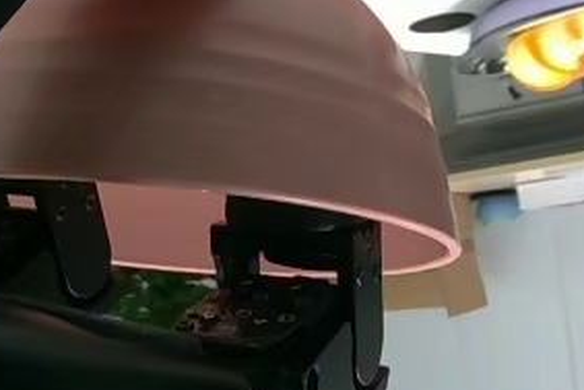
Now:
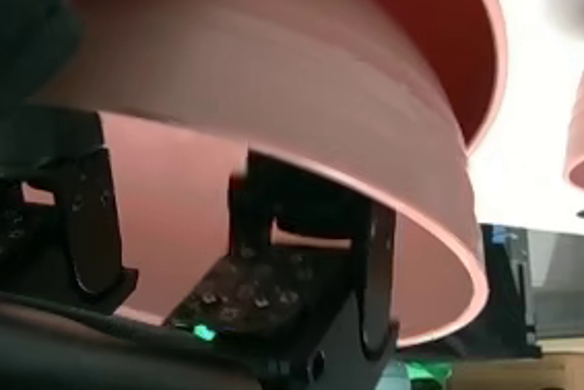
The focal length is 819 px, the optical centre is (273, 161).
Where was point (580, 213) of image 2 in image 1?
[412, 26]
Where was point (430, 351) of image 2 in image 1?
hidden
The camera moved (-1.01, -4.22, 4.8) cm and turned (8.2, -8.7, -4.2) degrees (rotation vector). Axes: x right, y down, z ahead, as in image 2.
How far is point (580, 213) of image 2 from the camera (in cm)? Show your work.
Match in image 1: (412, 26)
Lens distortion: small
With the camera's turn undone = (412, 26) rotated by (-8.2, 8.7, 4.2) degrees = (547, 157)
Parallax in y = 157 − 213 = -56 px
Pixels from centre = 157 − 161 = -4 px
Depth = (focal length × move down − pixels from centre × move ahead) / parallax = (819 × (-4.22) − (-4) × 4.8) / (-56) = (-3456.18 − (-19.2)) / (-56) = -3436.98 / (-56) = 61.4 cm
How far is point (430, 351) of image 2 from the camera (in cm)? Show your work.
Match in image 1: hidden, so can't triangulate
Depth by eye ≈ 95.5 cm
